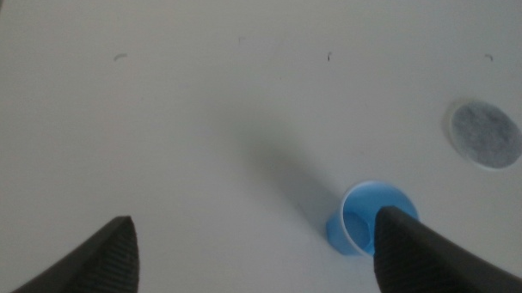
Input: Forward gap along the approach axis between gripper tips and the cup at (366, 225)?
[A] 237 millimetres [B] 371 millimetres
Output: A
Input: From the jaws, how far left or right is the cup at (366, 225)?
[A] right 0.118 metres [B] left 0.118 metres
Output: A
